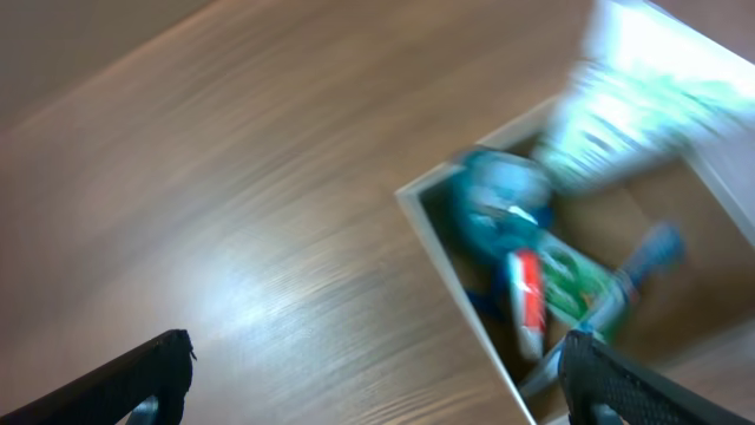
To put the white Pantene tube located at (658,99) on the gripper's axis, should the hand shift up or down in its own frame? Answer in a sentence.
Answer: In gripper coordinates, the vertical direction toward the white Pantene tube located at (658,99) is up.
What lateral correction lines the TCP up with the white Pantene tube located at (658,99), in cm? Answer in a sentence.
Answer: The left/right displacement of the white Pantene tube located at (658,99) relative to the tool tip is 13.8 centimetres to the right.
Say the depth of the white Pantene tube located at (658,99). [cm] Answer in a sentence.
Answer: The white Pantene tube located at (658,99) has a depth from the camera of 18.5 centimetres.
